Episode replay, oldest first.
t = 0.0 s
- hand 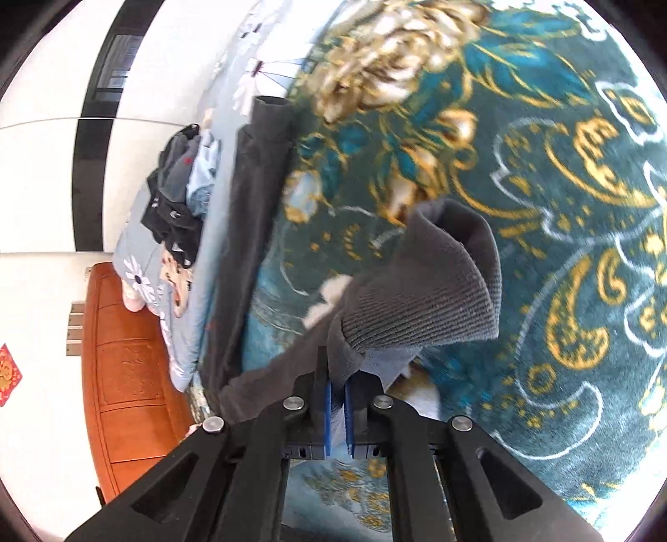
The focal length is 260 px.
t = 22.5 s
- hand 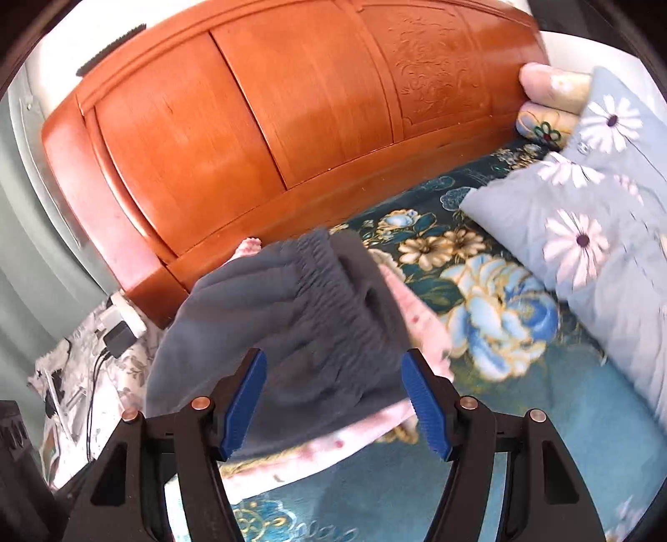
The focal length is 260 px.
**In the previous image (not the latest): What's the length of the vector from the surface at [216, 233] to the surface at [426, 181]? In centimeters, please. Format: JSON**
{"result_cm": 42.7}

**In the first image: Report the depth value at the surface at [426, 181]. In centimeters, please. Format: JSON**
{"result_cm": 16.2}

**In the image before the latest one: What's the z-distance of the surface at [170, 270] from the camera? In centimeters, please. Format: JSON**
{"result_cm": 66.8}

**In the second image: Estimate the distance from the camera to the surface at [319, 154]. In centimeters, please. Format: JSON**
{"result_cm": 45.3}

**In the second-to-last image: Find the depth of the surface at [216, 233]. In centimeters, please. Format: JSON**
{"result_cm": 46.6}

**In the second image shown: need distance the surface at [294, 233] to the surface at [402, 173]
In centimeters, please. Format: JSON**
{"result_cm": 28.5}

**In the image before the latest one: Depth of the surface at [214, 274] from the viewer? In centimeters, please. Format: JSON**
{"result_cm": 54.0}

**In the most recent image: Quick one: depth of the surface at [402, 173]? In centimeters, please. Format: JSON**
{"result_cm": 54.3}

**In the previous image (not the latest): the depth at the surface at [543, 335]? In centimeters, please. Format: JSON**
{"result_cm": 10.6}

